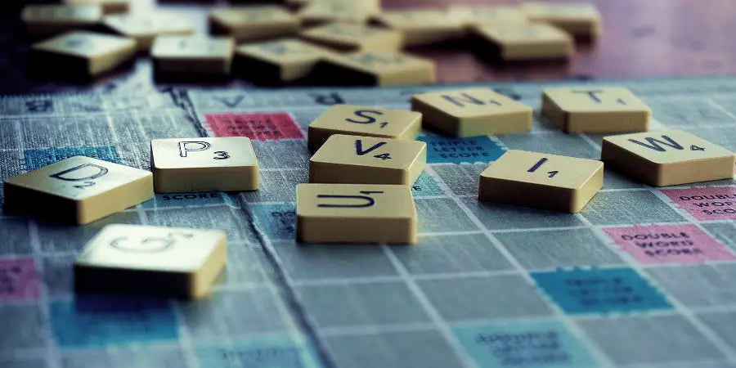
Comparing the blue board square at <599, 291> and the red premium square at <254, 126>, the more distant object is the red premium square.
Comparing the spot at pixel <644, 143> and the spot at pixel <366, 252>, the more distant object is the spot at pixel <644, 143>.
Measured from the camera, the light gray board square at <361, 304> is 10.0 inches away.
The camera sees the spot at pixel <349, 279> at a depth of 10.3 inches.
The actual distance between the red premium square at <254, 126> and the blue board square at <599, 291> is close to 4.3 inches.
